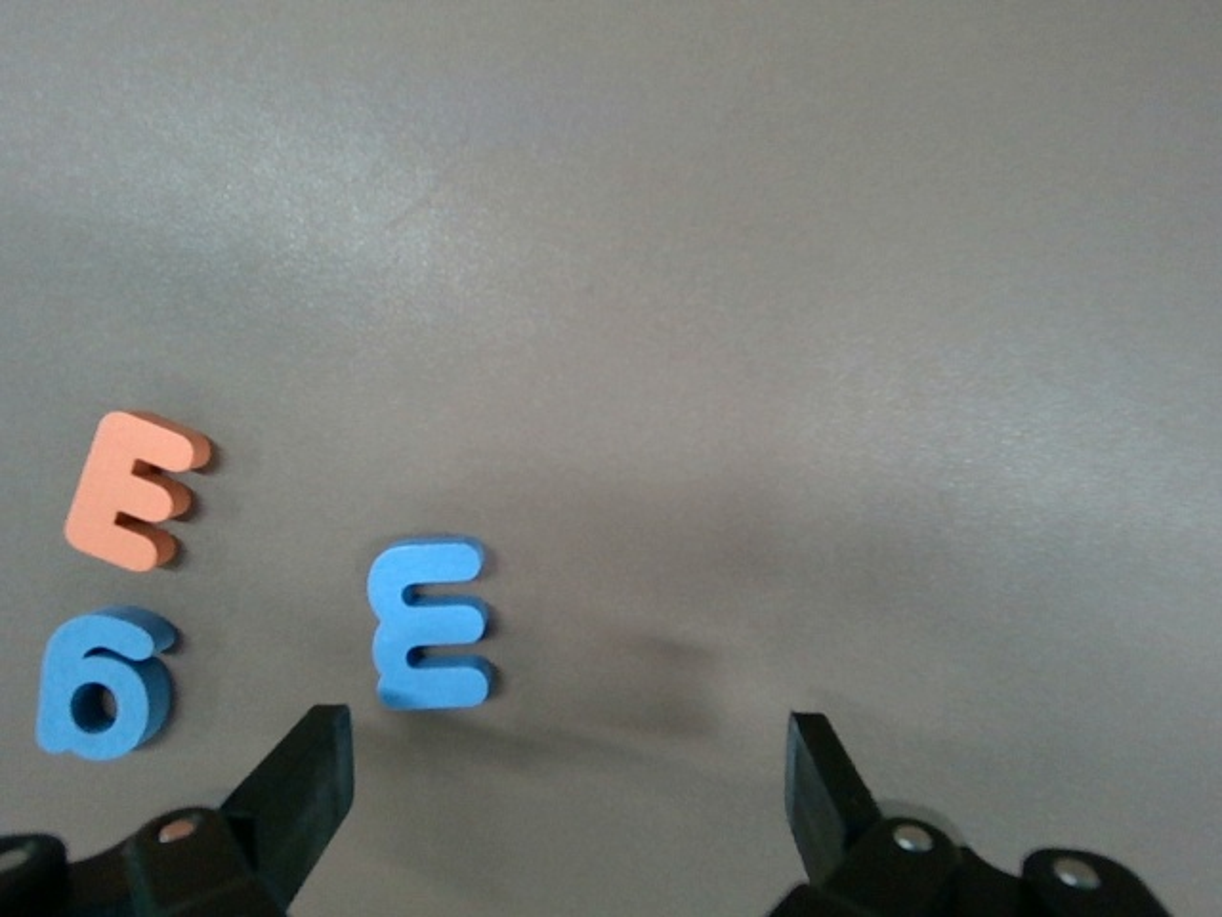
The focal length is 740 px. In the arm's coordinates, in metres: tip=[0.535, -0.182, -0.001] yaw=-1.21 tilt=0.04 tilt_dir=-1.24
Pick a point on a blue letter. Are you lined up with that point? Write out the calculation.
Blue letter: pixel (417, 682)
Going straight down, the gripper lands at: (571, 732)
Offset right in the picture ~ -0.033 m
Offset up in the picture ~ 0.016 m
Picture right, in the arm's axes = (cos(yaw), sin(yaw)) = (cos(-1.21), sin(-1.21)) = (0.353, -0.936)
Picture up, in the arm's axes = (-sin(yaw), cos(yaw)) = (0.936, 0.353)
Move = offset right * picture right + offset up * picture up = -0.033 * (0.353, -0.936) + 0.016 * (0.936, 0.353) = (0.003, 0.037) m
Goal = tip + move = (0.535, -0.182) + (0.003, 0.037) = (0.538, -0.145) m
Distance to move = sqrt(0.003**2 + 0.037**2) = 0.037 m
Lined up (within 0.02 m)? 0.037 >= 0.02, so no
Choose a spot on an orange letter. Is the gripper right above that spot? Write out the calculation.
Orange letter: pixel (125, 495)
Going straight down, the gripper lands at: (571, 732)
Offset right in the picture ~ -0.092 m
Offset up in the picture ~ 0.058 m
Picture right, in the arm's axes = (cos(yaw), sin(yaw)) = (cos(-1.21), sin(-1.21)) = (0.353, -0.936)
Picture up, in the arm's axes = (-sin(yaw), cos(yaw)) = (0.936, 0.353)
Move = offset right * picture right + offset up * picture up = -0.092 * (0.353, -0.936) + 0.058 * (0.936, 0.353) = (0.022, 0.107) m
Goal = tip + move = (0.535, -0.182) + (0.022, 0.107) = (0.557, -0.075) m
Distance to move = sqrt(0.022**2 + 0.107**2) = 0.109 m
Lined up (within 0.02 m)? 0.109 >= 0.02, so no
